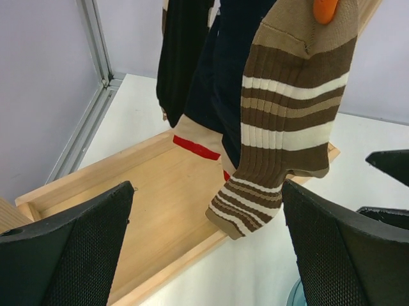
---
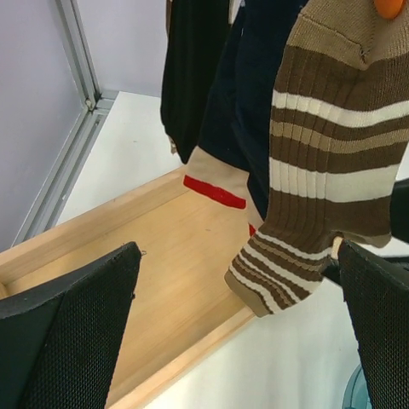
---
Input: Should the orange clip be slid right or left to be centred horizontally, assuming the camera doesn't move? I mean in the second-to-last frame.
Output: Left.
